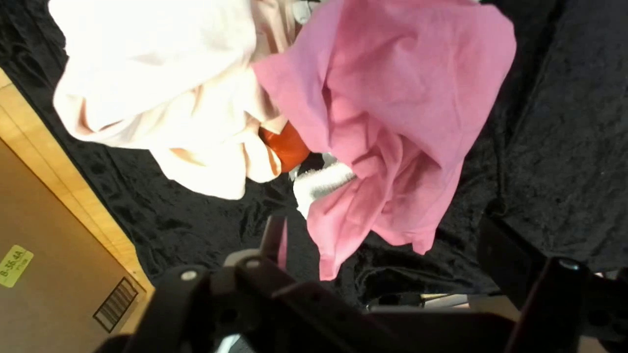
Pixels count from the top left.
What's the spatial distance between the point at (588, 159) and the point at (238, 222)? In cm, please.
41.9
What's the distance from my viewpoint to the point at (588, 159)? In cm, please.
38.5
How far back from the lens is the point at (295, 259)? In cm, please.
50.9
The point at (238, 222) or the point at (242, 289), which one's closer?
point at (242, 289)
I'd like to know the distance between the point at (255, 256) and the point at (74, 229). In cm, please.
52.1
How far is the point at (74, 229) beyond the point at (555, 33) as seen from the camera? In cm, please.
19.0
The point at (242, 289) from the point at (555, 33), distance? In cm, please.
36.8
